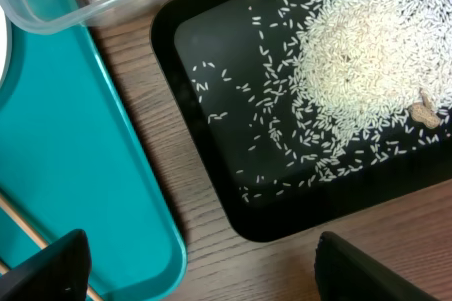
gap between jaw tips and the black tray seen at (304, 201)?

About 0.196 m straight-line.

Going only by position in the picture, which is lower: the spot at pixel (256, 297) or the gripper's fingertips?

The spot at pixel (256, 297) is lower in the picture.

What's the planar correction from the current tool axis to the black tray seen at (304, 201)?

Move the gripper 0.085 m right and 0.095 m down.

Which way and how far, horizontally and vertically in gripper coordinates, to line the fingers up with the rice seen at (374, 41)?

In the gripper frame, pointing the fingers straight at the rice seen at (374, 41) calls for a shift of 0.129 m right and 0.031 m up.

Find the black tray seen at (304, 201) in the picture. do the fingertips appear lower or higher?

The fingertips are lower in the picture.

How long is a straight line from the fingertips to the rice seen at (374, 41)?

0.221 m away.

